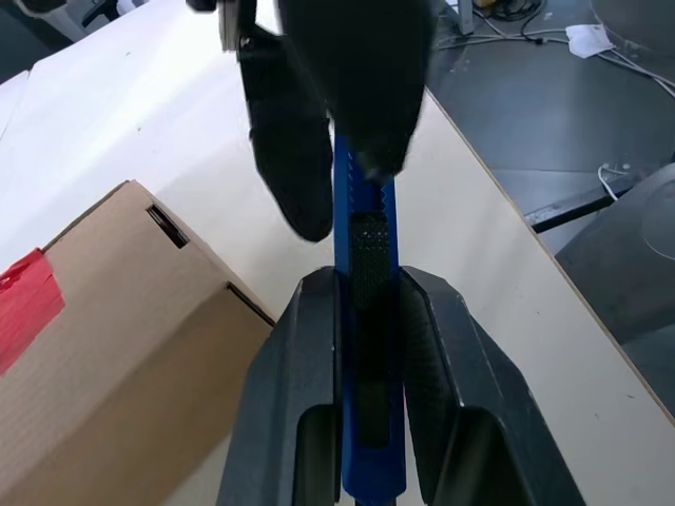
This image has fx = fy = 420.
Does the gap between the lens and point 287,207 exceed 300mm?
no
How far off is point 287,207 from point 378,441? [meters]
Straight line: 0.077m.
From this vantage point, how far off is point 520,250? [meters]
Point 520,250 sits about 0.200m away.
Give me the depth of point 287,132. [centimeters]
Roughly 13.2cm from the viewpoint.
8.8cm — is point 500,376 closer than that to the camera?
yes
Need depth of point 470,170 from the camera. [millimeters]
Roughly 240mm.
